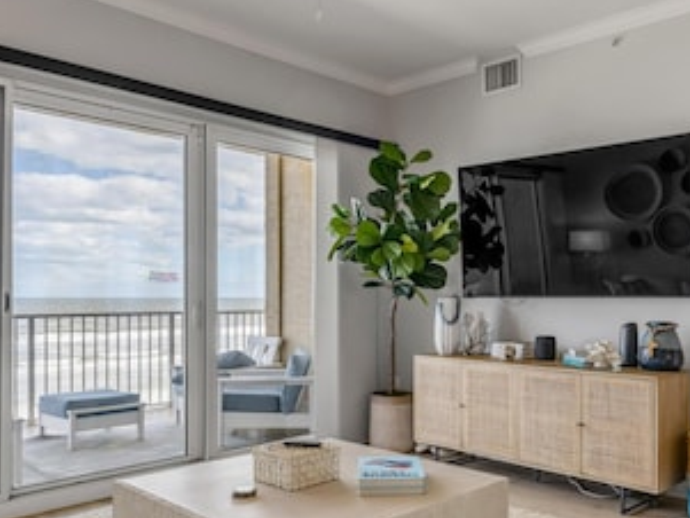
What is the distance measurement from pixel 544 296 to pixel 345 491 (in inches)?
86.1

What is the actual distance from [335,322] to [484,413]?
1343 mm

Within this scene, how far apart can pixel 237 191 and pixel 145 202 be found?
24.2 inches

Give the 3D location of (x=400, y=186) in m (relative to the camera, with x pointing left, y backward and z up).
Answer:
(-0.40, -4.43, 0.48)

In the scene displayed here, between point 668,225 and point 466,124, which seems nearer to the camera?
point 668,225

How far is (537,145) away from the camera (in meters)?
4.10

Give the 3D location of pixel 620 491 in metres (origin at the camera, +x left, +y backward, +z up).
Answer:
(-1.53, -3.38, -1.29)

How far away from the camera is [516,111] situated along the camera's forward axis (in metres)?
4.24

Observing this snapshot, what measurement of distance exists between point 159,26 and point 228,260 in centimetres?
140

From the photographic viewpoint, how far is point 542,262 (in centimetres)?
390

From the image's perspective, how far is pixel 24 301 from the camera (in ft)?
11.7

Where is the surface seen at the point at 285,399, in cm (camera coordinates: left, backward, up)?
(38, -441, -96)

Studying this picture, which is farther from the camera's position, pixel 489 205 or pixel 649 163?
pixel 489 205

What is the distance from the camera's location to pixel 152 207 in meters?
4.01

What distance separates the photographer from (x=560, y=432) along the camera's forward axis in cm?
335

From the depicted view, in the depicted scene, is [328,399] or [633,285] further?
[328,399]

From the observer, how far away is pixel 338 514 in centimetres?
198

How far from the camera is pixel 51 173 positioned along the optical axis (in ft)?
12.2

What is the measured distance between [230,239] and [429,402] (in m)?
1.64

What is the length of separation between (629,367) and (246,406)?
7.80 ft

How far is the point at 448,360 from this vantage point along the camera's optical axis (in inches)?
157

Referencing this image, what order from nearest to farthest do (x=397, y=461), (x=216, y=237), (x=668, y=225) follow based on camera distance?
(x=397, y=461)
(x=668, y=225)
(x=216, y=237)

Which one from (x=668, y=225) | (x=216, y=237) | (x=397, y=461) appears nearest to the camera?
(x=397, y=461)
